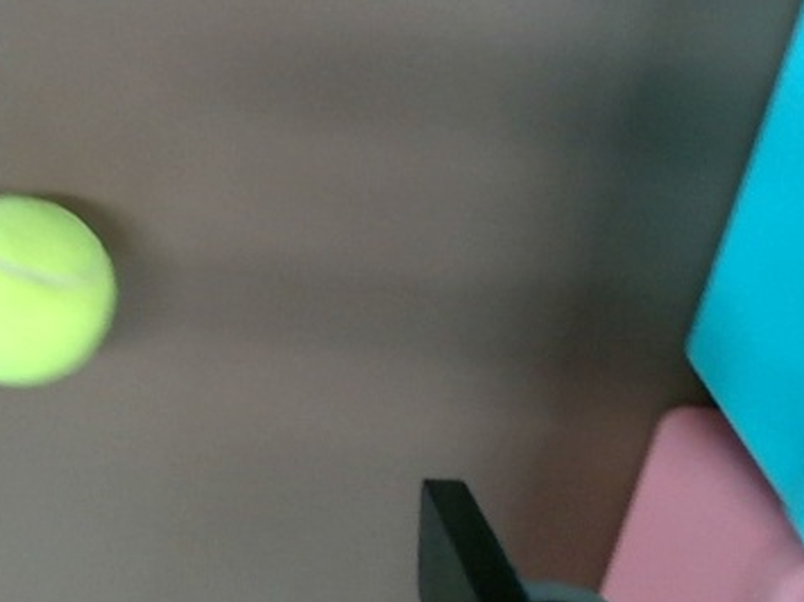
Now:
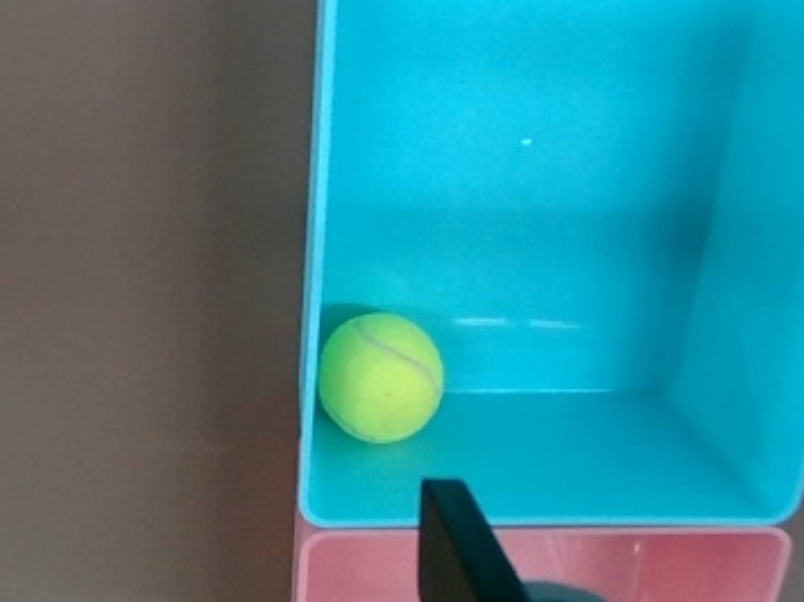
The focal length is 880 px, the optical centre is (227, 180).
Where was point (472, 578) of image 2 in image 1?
on the gripper
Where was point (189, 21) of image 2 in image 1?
out of view
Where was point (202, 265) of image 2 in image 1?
[573, 162]
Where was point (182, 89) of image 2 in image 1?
out of view
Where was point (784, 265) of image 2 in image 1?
out of view
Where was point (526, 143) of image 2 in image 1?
out of view
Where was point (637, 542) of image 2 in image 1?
out of view
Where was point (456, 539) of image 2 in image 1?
on the gripper
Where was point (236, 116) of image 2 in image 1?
out of view
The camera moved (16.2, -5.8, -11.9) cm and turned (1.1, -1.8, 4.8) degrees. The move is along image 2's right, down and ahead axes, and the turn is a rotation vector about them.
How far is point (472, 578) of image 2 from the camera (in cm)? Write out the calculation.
Match in image 1: it moves with the camera, so can't triangulate
Depth: about 11.6 cm
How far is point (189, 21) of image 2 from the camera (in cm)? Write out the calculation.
Match in image 1: out of view, so can't triangulate
Depth: about 42.1 cm
